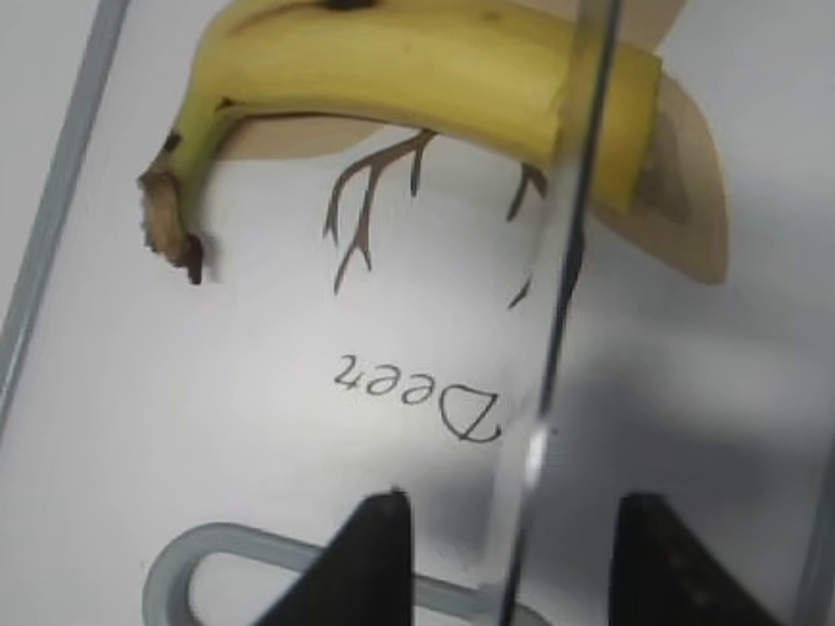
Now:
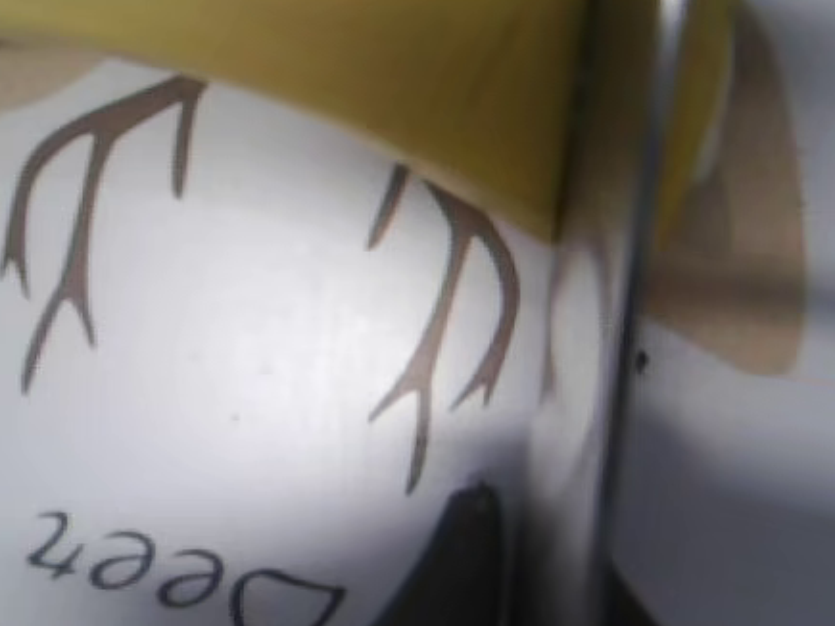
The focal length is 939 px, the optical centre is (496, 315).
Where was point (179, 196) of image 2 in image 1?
[415, 197]
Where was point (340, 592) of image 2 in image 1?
[495, 396]
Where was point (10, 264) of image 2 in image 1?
[329, 230]
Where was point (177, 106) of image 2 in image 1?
[413, 152]
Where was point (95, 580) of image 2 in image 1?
[368, 390]
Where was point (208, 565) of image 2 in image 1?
[427, 382]
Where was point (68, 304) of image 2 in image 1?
[357, 250]
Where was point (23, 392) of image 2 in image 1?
[335, 294]
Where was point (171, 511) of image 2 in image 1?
[408, 354]
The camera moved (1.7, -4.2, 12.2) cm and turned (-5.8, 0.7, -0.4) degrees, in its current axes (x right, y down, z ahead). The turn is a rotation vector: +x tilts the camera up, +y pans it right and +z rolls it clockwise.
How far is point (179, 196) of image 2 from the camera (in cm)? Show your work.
In image 1: (415, 197)
Lens distortion: small
Corrected for the turn = (415, 197) rotated by (5.8, -0.7, 0.4) degrees = (403, 98)
Parallax in x = 403 − 179 = 224 px
Pixels from centre = 403 − 496 = -93 px
Depth = (focal length × move right − pixels from centre × move ahead) / parallax = (939 × 1.7 − (-93) × 12.2) / 224 = (1596.3 − (-1134.6)) / 224 = 2730.9 / 224 = 12.2 cm
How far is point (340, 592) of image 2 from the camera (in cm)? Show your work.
In image 1: (495, 396)
Lens distortion: small
Corrected for the turn = (495, 396) rotated by (5.8, -0.7, 0.4) degrees = (483, 301)
Parallax in y = 301 − 592 = -291 px
Pixels from centre = 301 − 315 = -14 px
Depth = (focal length × move down − pixels from centre × move ahead) / parallax = (939 × (-4.2) − (-14) × 12.2) / (-291) = (-3943.8 − (-170.8)) / (-291) = -3773 / (-291) = 13.0 cm
